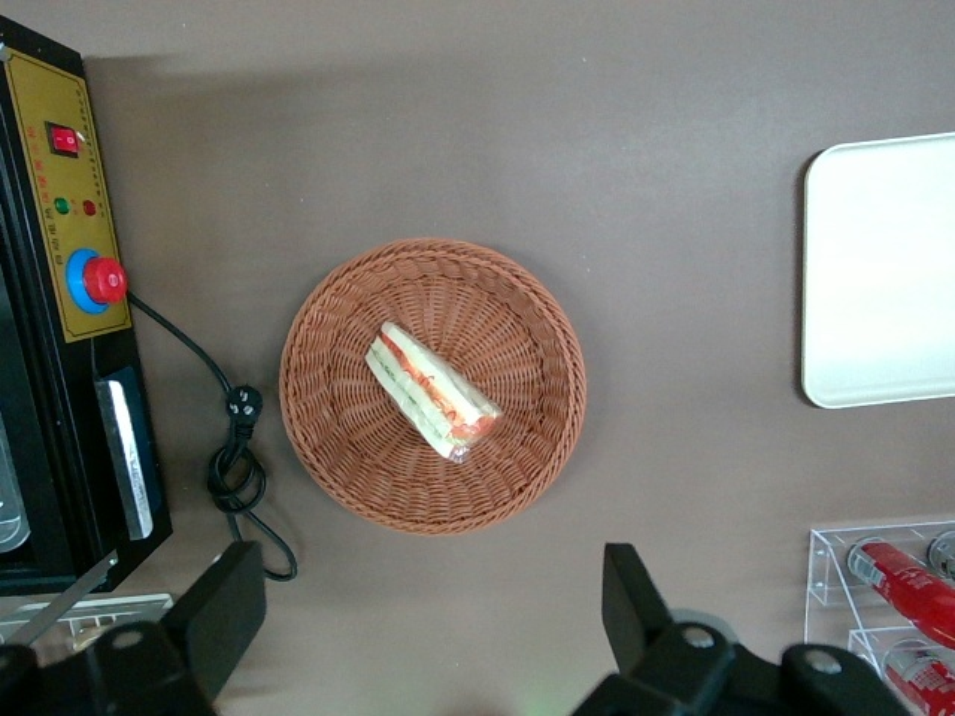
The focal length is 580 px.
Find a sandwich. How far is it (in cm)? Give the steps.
Position in the image: (434, 391)
Edge pixels: (403, 414), (446, 365)
Apparent size = √((446 − 403)² + (414 − 365)²) = 65 px
Real size ≈ 5.8 cm
Distance from the camera = focal length × real size ÷ apparent size = 580 × 5.8 ÷ 65 = 51.8 cm
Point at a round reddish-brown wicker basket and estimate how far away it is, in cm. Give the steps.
Position in the image: (493, 299)
Edge pixels: (279, 387), (585, 387)
Apparent size = 585 − 279 = 306 px
Real size ≈ 29.0 cm
Distance from the camera = focal length × real size ÷ apparent size = 580 × 29.0 ÷ 306 = 55.0 cm
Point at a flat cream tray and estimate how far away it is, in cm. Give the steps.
Position in the image: (881, 269)
Edge pixels: (877, 140), (877, 403)
Apparent size = 403 − 140 = 263 px
Real size ≈ 26.4 cm
Distance from the camera = focal length × real size ÷ apparent size = 580 × 26.4 ÷ 263 = 58.2 cm
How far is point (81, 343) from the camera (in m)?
0.501
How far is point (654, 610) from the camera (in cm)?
11.5
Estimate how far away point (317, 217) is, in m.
0.569
